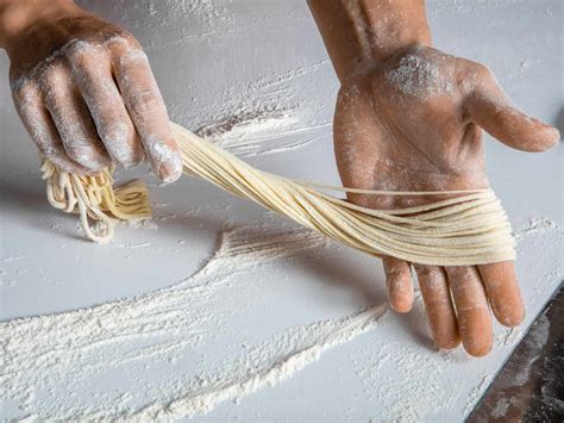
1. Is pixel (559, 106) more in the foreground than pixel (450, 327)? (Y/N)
N
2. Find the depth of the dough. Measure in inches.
32.3in
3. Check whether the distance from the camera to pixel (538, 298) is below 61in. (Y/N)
Y
